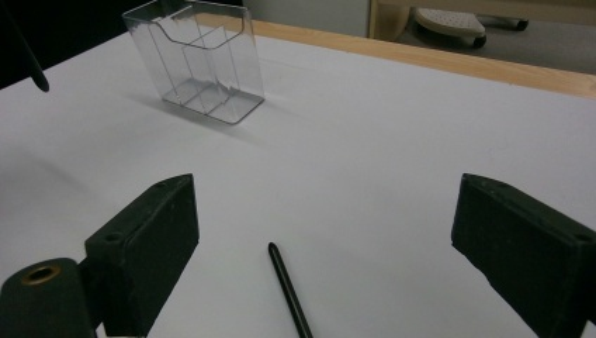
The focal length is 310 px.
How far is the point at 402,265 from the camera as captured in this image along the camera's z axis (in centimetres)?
20.5

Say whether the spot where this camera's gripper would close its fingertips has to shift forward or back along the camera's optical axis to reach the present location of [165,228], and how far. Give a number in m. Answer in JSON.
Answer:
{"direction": "back", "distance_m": 0.037}

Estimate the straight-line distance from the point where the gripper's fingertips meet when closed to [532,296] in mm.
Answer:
66

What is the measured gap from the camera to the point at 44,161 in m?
0.31

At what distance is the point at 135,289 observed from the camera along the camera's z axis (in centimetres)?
6.3

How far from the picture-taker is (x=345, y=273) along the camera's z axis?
204mm

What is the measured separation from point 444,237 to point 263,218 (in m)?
0.14

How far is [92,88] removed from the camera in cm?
41.5

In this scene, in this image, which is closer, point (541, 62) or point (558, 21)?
point (558, 21)

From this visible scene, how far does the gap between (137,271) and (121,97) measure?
1.300 feet

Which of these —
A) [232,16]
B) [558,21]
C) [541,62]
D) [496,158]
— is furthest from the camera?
[541,62]

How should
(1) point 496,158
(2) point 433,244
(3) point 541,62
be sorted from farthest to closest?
(3) point 541,62, (1) point 496,158, (2) point 433,244

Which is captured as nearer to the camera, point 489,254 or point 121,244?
point 121,244

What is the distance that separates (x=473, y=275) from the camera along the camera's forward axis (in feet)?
0.65

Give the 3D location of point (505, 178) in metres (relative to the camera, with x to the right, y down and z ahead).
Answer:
(0.172, 0.007, 0.249)

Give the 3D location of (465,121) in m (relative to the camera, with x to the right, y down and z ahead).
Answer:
(0.168, -0.047, 0.302)

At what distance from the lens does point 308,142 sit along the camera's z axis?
11.79 inches

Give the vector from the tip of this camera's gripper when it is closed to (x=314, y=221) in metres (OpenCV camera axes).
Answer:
(0.004, 0.032, 0.123)

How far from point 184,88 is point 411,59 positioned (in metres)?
0.31

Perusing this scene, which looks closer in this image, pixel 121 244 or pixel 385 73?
pixel 121 244

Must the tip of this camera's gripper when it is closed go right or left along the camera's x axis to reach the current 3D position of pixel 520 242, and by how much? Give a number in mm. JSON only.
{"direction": "right", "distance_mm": 46}

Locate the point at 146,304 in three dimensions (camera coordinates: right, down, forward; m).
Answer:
(-0.033, 0.030, 0.067)

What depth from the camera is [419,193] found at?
246 millimetres

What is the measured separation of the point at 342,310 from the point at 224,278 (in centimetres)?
8.2

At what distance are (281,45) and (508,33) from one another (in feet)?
5.97

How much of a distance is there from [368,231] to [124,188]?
0.22 m

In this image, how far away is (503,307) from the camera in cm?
18.2
